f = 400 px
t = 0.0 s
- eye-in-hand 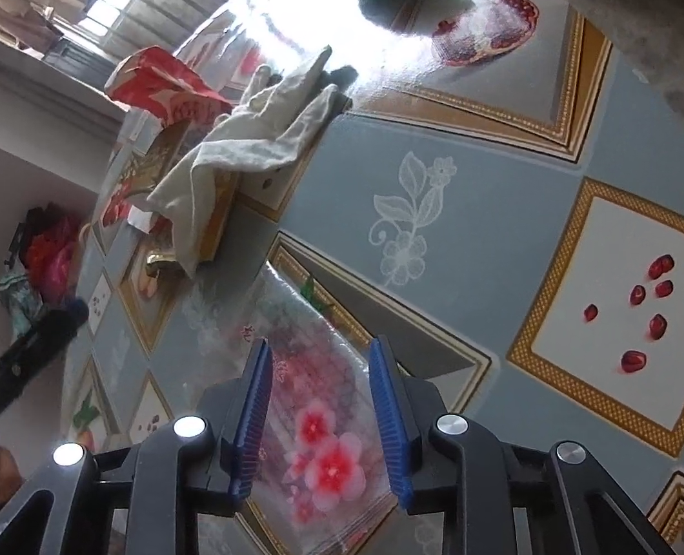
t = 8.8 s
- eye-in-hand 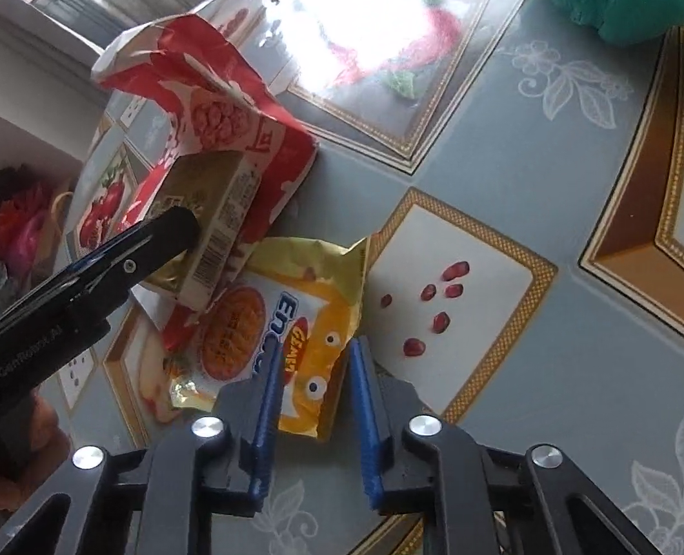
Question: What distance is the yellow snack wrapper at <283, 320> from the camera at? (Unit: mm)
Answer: 149 millimetres

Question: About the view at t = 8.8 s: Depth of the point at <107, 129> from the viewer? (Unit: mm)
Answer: 403 millimetres

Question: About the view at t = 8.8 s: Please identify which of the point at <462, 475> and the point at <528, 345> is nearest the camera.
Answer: The point at <462, 475>

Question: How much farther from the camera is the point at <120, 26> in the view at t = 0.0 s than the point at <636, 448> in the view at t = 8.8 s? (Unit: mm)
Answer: 1683 millimetres

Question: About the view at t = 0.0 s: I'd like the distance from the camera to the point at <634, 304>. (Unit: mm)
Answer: 95 millimetres

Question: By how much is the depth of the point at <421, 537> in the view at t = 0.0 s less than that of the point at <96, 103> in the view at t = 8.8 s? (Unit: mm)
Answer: 938 millimetres

